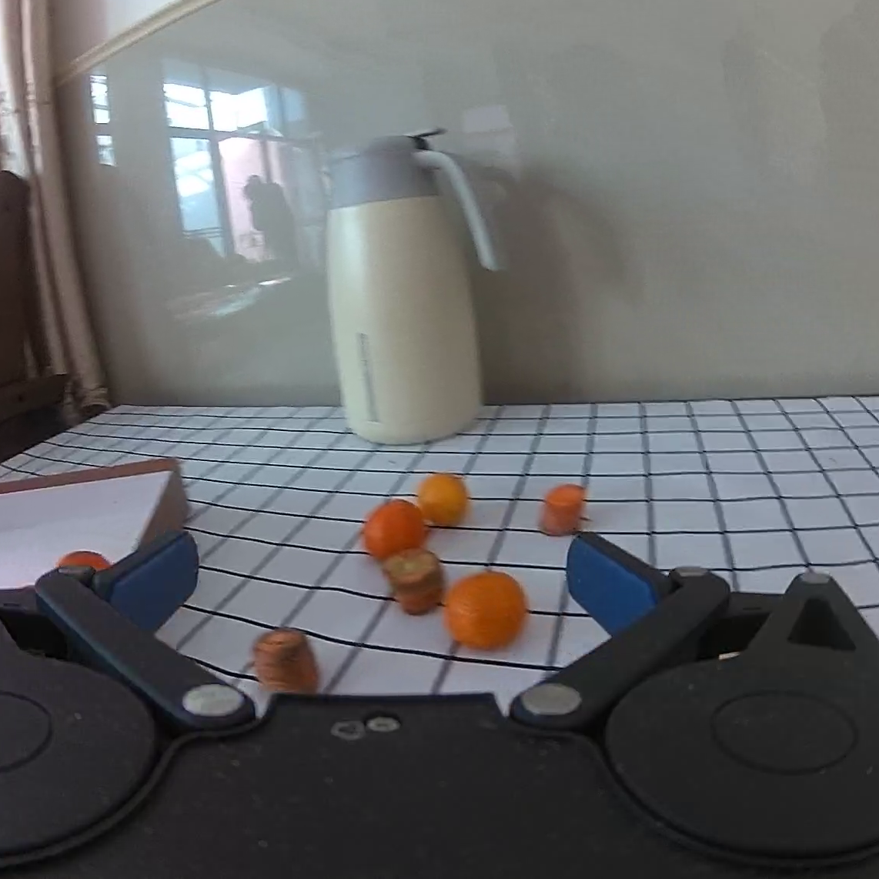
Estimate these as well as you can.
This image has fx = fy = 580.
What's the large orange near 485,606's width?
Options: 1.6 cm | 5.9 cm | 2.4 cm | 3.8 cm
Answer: 3.8 cm
